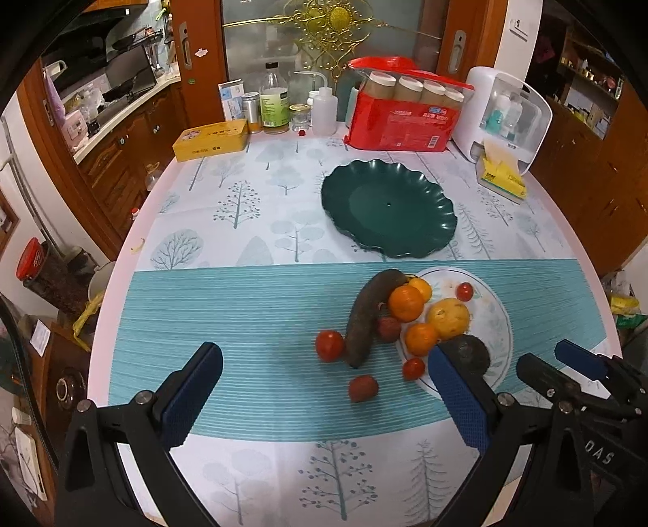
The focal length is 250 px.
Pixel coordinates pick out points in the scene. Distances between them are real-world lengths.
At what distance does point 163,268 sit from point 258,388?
0.240 m

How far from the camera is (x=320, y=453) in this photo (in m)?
0.218

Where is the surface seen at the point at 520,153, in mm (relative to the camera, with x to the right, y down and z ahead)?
(553, -339, 469)

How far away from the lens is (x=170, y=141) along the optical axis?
1.502 metres

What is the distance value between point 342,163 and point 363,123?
0.351 feet

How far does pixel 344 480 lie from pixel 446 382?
21.3 centimetres

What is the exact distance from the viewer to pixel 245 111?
20.53 inches

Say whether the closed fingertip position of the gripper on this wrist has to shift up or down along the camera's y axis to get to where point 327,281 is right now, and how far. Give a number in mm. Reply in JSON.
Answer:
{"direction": "up", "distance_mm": 25}

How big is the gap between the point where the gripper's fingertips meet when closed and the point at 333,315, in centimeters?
18.0

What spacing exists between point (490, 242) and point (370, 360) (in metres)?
0.331

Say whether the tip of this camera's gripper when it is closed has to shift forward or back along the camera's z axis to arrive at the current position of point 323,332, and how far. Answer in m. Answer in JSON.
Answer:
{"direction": "forward", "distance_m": 0.141}

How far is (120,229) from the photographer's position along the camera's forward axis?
1.051 m

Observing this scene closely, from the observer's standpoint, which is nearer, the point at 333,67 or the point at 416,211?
the point at 416,211

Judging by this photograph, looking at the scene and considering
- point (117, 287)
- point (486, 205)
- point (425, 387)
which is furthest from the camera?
point (486, 205)

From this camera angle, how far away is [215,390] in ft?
0.818

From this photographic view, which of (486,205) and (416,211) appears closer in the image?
(416,211)

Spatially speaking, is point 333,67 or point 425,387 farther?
point 333,67

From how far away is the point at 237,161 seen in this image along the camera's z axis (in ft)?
1.619

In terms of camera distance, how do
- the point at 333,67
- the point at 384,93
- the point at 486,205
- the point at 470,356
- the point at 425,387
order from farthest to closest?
the point at 333,67, the point at 486,205, the point at 384,93, the point at 425,387, the point at 470,356

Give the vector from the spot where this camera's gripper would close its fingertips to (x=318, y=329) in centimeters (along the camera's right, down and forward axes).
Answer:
(-0.5, 3.2, 16.8)

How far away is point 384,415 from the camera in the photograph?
9.59 inches

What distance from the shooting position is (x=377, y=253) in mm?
366

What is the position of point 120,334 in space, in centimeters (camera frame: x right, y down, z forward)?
(-30.0, 8.9, 27.1)

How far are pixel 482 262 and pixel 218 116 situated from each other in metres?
0.757

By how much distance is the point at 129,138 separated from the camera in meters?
1.008

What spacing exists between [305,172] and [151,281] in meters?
0.351

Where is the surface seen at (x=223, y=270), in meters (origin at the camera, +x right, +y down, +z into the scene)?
(-0.142, -0.007, 0.339)
